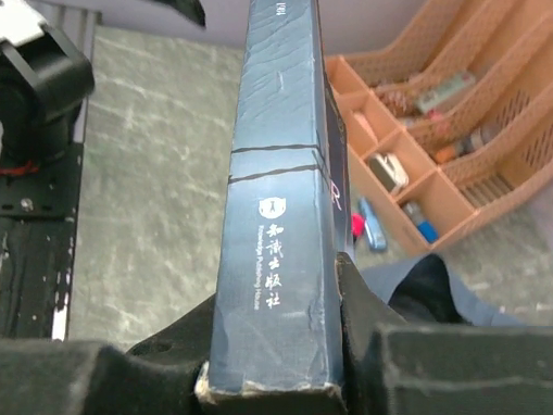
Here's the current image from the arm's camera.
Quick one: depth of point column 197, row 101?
Seen from the camera, point column 197, row 101 lies at a depth of 0.706 metres.
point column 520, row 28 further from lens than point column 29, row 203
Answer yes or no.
yes
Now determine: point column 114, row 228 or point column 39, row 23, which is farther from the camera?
Of point column 114, row 228 and point column 39, row 23, the one farther from the camera is point column 114, row 228.
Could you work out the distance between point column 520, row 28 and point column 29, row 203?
Point column 520, row 28 and point column 29, row 203 are 0.738 metres apart.
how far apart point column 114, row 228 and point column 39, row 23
A straight line from point column 114, row 228 to point column 39, row 23 would be 0.217 metres long.
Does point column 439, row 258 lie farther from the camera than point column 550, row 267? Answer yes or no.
no
